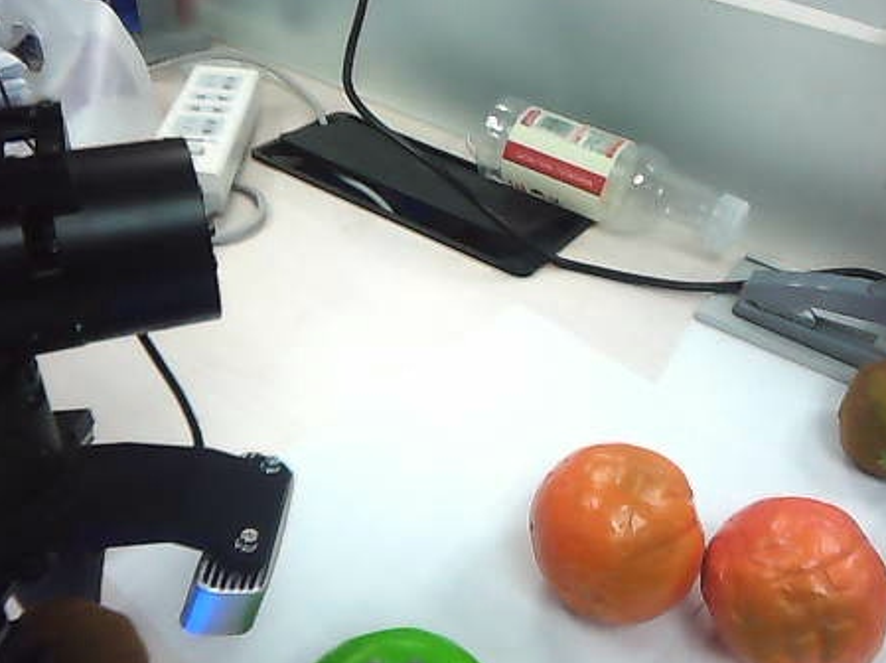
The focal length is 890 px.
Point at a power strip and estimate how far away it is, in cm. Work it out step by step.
Position in the image: (212, 115)
Opposite edges: (169, 116), (247, 149)
Span in the image = sqrt((247 - 169)**2 + (149 - 116)**2) = 85 px
Real span ~ 6.1 cm
Depth = focal length * real span / span in the image = 890 * 6.1 / 85 = 63.9 cm
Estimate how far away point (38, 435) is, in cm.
27.1
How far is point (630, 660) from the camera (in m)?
0.394
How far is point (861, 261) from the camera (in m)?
0.625
